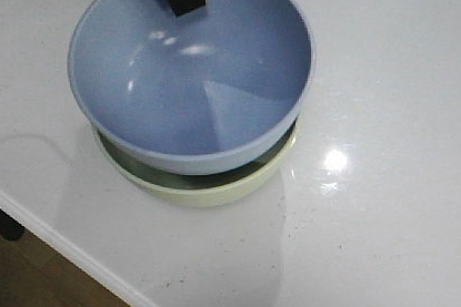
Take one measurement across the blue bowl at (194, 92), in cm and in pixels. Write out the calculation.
Real size ≈ 13.7 cm
Opposite edges: (73, 92), (312, 49)
Size in the image = √((312 − 73)² + (92 − 49)²) = 243 px
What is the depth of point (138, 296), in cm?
35.6
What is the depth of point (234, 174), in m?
0.332
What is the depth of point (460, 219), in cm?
37.8
